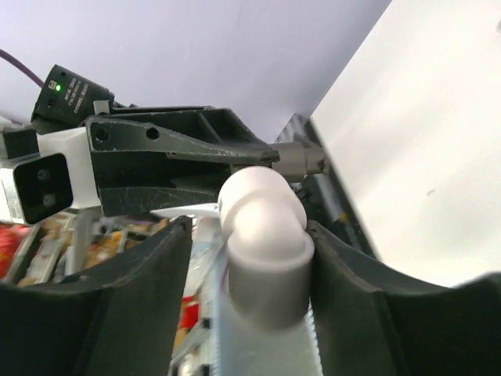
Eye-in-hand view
how far sideways is the white elbow fitting @ (270, 247) from the tool tip
I need it in centimetres.
1.0 cm right
Quick one: depth of the white elbow fitting @ (270, 247) (centimetres)?
10.9 cm
